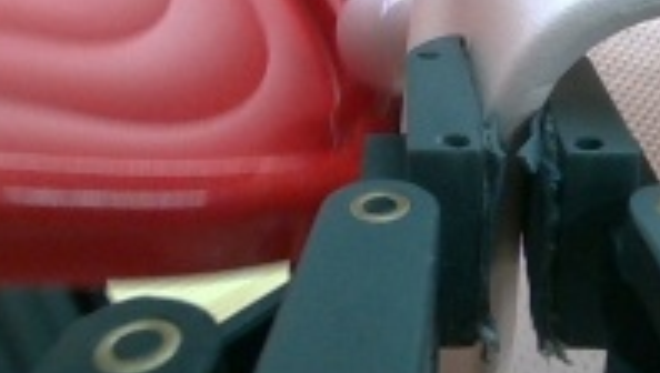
Operator: Tell which is farther away: pixel (375,371) or pixel (628,284).
Robot: Pixel (628,284)
Operator: Distance of pixel (128,321) from the lens? A rough figure will do.
Robot: About 67 millimetres
Operator: Along the viewing direction, how far away is pixel (345,294)? A rough figure will do.
Robot: About 65 millimetres
Operator: Tell me if pixel (168,311) is nearer to the camera than 40 millimetres.
Robot: No
Operator: Estimate the distance from the camera to pixel (551,204). A rough figure will do.
Robot: About 82 millimetres
